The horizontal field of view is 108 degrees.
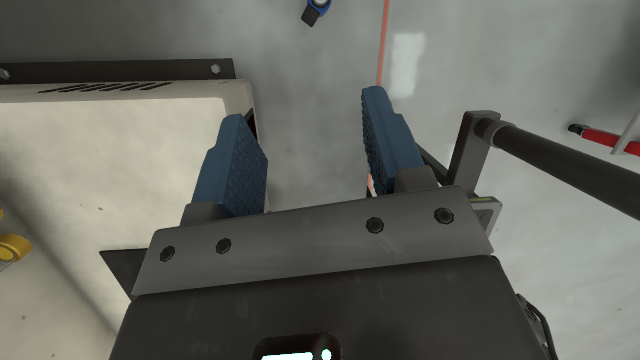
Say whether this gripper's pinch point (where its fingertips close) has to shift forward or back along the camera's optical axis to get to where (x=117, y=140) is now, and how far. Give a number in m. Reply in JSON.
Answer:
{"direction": "forward", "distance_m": 0.075}

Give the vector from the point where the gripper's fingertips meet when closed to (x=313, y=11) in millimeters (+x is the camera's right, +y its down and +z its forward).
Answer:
(0, -127, 87)

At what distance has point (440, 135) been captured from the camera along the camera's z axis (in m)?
1.314

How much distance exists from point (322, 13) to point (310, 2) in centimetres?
1.5

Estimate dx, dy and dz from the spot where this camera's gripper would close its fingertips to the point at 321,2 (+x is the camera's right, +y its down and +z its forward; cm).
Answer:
(0.8, -12.3, 7.2)

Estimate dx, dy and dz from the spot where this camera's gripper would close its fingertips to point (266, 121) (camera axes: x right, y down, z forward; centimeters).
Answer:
(-6.7, -5.3, 19.4)

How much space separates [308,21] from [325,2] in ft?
0.090

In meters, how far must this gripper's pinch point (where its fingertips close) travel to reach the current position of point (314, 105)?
0.201

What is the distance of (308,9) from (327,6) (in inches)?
0.69

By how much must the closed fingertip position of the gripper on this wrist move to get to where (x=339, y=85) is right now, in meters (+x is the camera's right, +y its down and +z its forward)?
(0.032, -0.095, 0.177)

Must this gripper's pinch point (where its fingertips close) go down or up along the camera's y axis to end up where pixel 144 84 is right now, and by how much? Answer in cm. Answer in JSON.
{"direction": "up", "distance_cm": 7.2}

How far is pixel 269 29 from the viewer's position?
27.1cm

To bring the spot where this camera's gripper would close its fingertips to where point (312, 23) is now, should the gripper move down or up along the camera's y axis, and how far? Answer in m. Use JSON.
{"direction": "up", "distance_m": 0.121}

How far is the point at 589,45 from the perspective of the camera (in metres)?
1.131

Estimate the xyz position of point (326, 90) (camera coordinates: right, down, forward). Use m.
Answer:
(0.008, -0.117, 0.308)

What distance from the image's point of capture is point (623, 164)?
1482mm

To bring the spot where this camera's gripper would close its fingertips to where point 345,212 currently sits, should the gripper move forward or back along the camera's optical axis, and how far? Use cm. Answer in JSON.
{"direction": "back", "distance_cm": 6.1}

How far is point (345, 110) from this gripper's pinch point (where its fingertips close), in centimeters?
20.9

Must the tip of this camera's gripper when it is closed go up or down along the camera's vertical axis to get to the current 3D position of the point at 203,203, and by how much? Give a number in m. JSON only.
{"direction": "down", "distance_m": 0.036}

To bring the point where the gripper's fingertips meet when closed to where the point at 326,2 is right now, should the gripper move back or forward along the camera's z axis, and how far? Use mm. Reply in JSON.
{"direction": "forward", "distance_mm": 74}
